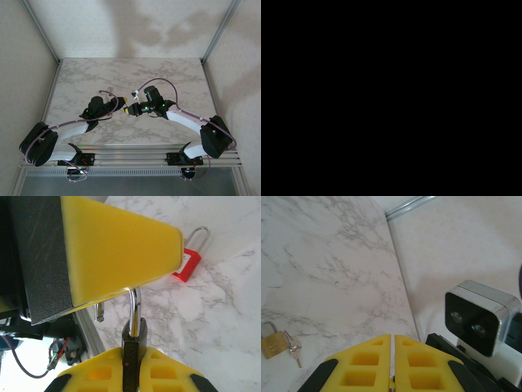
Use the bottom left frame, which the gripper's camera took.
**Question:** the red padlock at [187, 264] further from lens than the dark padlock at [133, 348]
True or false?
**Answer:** true

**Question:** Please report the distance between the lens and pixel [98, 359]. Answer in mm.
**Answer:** about 76 millimetres

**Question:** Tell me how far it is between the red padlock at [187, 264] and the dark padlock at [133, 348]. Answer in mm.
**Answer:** about 190 millimetres

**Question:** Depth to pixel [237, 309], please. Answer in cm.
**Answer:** about 19.2 centimetres

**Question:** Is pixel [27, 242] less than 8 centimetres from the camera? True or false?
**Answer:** true

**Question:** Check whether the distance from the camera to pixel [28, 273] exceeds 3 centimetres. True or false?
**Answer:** true

